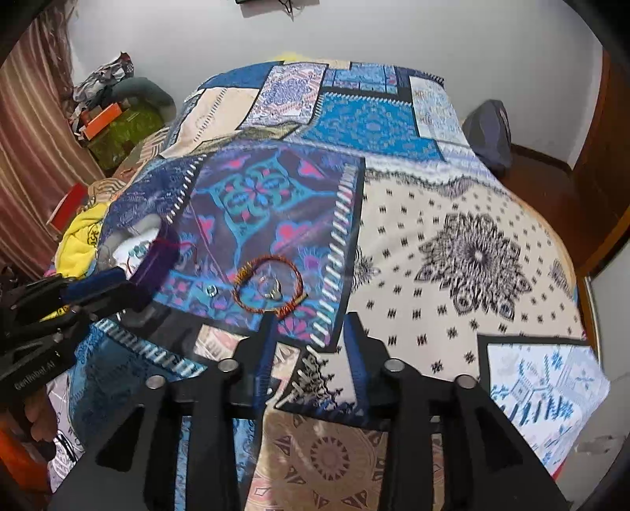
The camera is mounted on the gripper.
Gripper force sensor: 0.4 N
**Question:** Please tell me whether point (308, 111) or the patchwork-print bedspread at (452, 219) is farther from the camera.
**Answer:** Farther: point (308, 111)

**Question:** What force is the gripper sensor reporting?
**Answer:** 0.4 N

**Question:** How much distance lies between the patchwork-print bedspread at (452, 219) and point (176, 81), point to point in inches? Round it.
**Answer:** It comes to 71 inches.

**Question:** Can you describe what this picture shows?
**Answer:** A black gripper reaches over a bed with a patchwork-print cover, where a beaded bracelet and a few small items are lying.

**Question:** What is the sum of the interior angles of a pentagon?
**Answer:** The interior angles of a pentagon add up to 540 degrees.

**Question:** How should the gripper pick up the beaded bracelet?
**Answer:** Gently pinch one side and lift

